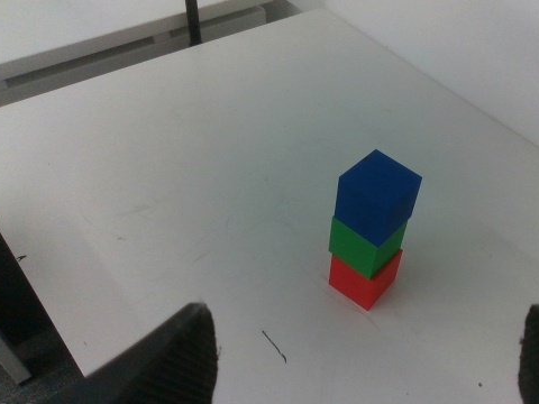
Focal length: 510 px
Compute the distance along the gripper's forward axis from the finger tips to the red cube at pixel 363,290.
I'd say 32.4 cm.
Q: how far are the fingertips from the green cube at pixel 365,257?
My estimate: 33.2 cm.
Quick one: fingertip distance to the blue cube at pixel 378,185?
That's about 29.9 cm.
